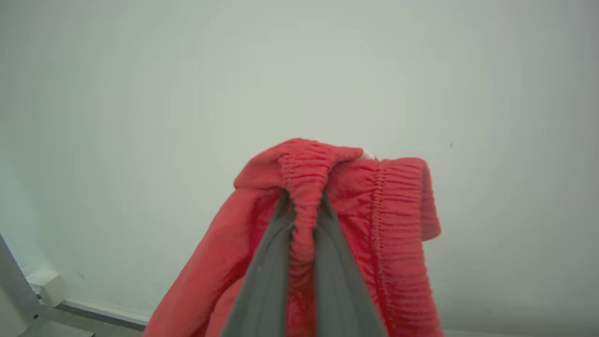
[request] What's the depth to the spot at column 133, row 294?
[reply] 60.5 cm
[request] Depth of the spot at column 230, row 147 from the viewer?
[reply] 43.0 cm
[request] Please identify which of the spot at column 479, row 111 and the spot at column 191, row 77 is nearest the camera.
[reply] The spot at column 479, row 111
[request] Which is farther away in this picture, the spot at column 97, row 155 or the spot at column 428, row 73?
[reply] The spot at column 97, row 155
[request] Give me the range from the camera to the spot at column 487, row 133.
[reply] 35.0 cm
